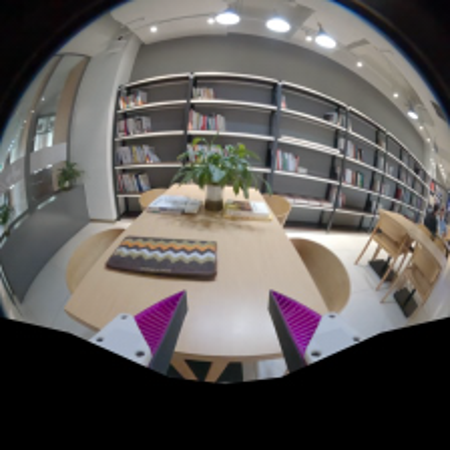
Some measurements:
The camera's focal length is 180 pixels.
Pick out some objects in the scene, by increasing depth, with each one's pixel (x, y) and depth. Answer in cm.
1. wooden table: [228, 320]; 33.9 cm
2. book: [139, 254]; 49.9 cm
3. wooden chair: [83, 258]; 52.9 cm
4. wooden chair: [328, 272]; 60.3 cm
5. green potted plant: [211, 167]; 69.5 cm
6. book: [232, 209]; 83.7 cm
7. book: [165, 203]; 86.1 cm
8. wooden chair: [149, 195]; 121.2 cm
9. wooden chair: [282, 207]; 121.6 cm

